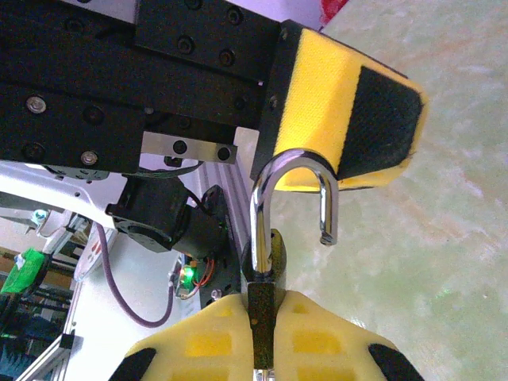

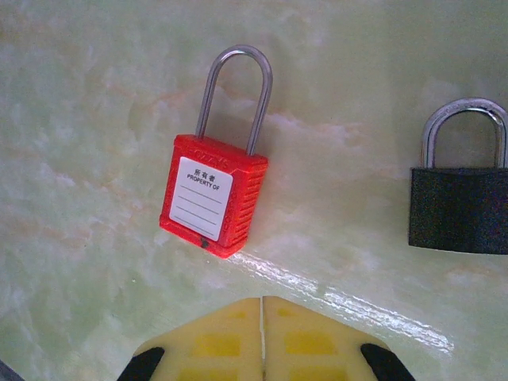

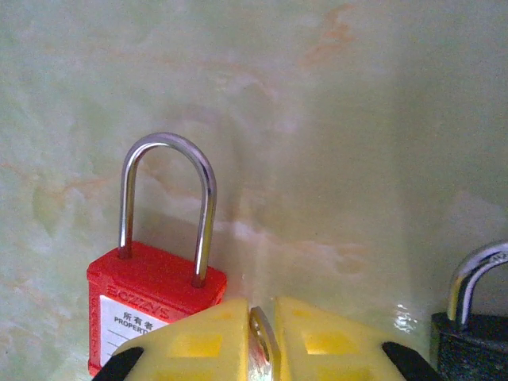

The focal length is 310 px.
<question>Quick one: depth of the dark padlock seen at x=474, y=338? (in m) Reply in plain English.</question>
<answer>Measured from the camera, the dark padlock seen at x=474, y=338 is 0.070 m away.</answer>
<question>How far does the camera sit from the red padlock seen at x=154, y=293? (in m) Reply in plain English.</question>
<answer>The distance between the lens and the red padlock seen at x=154, y=293 is 0.087 m.</answer>
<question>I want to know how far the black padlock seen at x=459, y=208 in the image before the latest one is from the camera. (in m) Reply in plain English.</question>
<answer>Seen from the camera, the black padlock seen at x=459, y=208 in the image before the latest one lies at a depth of 0.101 m.</answer>
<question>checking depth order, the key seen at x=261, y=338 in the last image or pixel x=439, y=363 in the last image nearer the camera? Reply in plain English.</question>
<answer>Of pixel x=439, y=363 in the last image and the key seen at x=261, y=338 in the last image, the one nearer the lens is pixel x=439, y=363 in the last image.</answer>
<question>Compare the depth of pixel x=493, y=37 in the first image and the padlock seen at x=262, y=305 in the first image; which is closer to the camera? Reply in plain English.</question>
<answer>Comparing how far pixel x=493, y=37 in the first image and the padlock seen at x=262, y=305 in the first image are from the camera, the nearer is the padlock seen at x=262, y=305 in the first image.</answer>
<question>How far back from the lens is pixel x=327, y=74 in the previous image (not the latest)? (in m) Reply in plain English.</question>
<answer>Pixel x=327, y=74 in the previous image (not the latest) lies at roughly 0.124 m from the camera.</answer>
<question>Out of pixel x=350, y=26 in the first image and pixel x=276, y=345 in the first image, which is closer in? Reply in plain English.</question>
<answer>Between pixel x=276, y=345 in the first image and pixel x=350, y=26 in the first image, the nearer to the camera turns out to be pixel x=276, y=345 in the first image.</answer>
